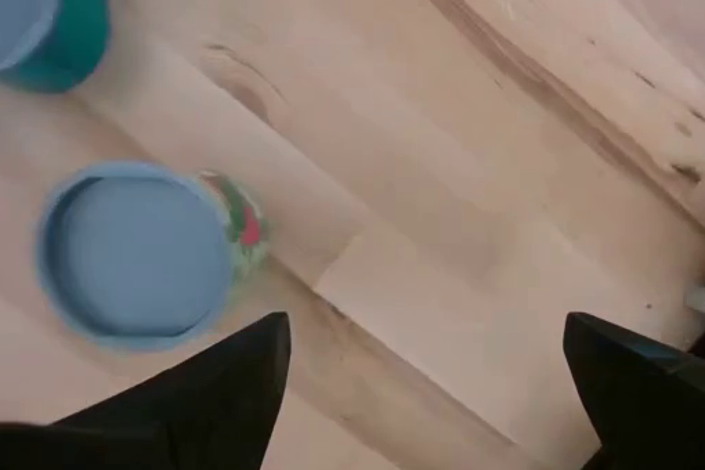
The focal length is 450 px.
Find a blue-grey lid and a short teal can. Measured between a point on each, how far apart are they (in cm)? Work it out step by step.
Blue-grey lid: pixel (133, 249), depth ≈ 15.3 cm
Short teal can: pixel (28, 42), depth ≈ 15.7 cm
Gap across the image ≈ 8.3 cm
Depth gap = 15.7 - 15.3 = 0.4 cm
Total distance = sqrt(gap across the image^2 + depth gap^2) = sqrt(8.3^2 + 0.4^2) = 8.3 cm
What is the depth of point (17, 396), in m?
0.209
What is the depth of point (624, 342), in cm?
8.6
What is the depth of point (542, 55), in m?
0.197
